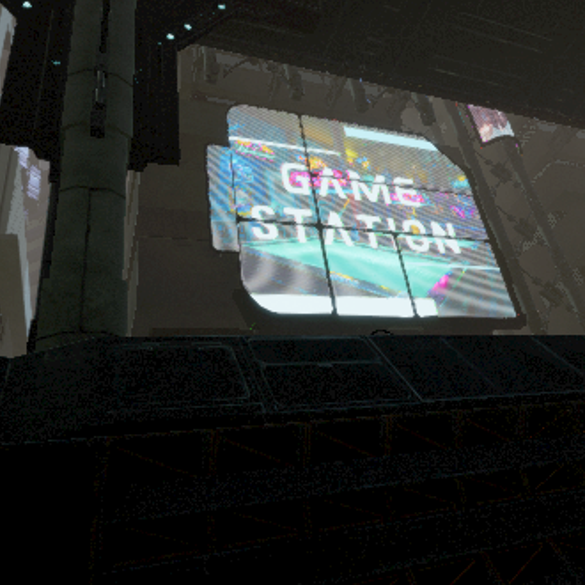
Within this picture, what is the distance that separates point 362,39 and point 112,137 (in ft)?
25.3

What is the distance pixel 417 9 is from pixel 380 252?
7.44 m

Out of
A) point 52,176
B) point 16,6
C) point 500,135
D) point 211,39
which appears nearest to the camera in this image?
point 52,176

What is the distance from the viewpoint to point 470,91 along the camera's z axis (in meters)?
14.1

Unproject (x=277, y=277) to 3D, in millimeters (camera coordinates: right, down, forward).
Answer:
(-358, -432, 15809)

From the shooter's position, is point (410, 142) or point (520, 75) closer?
point (520, 75)

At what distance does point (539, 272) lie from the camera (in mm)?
24177

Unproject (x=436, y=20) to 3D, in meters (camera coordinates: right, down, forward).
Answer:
(3.27, -6.19, 12.17)

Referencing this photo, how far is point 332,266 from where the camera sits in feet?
54.3

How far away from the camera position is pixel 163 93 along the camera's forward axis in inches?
346

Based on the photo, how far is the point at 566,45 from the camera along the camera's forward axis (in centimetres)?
1306

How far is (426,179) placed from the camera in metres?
19.9

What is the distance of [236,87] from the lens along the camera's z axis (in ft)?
69.4

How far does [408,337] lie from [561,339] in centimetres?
157

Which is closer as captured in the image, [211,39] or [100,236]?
[100,236]

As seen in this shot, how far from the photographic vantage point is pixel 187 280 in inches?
602

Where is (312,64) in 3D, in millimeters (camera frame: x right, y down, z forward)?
(522, -5708, 13926)

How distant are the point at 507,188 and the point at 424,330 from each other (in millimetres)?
14140

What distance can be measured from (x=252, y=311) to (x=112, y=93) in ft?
27.3

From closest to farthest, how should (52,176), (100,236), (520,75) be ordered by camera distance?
(100,236) → (52,176) → (520,75)

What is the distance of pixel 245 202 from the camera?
55.1 ft

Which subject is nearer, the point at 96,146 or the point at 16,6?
the point at 96,146

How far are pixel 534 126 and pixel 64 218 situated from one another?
88.5ft
